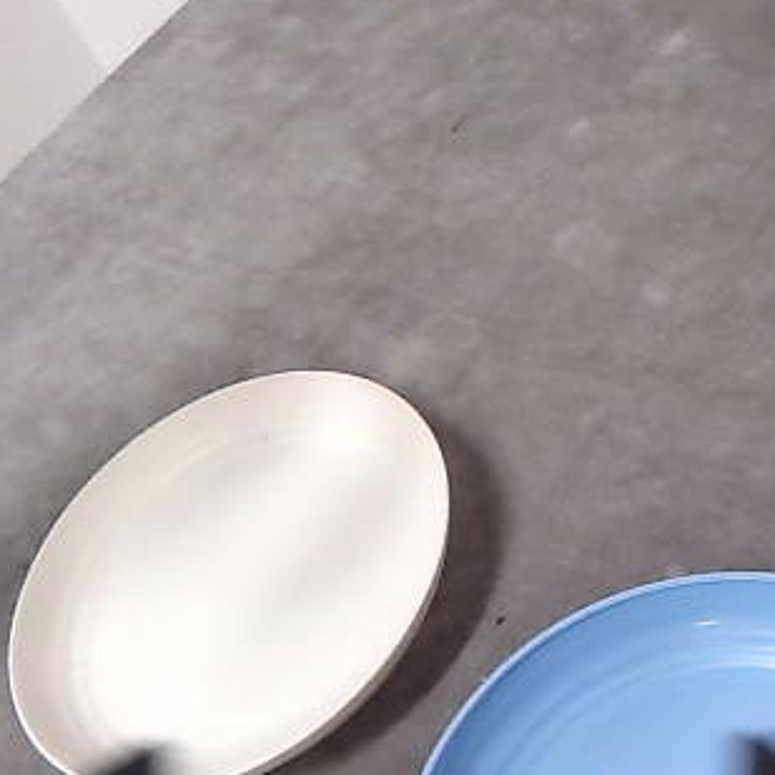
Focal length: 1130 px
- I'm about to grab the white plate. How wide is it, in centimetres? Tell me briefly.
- Around 19.7 cm, I'd say.
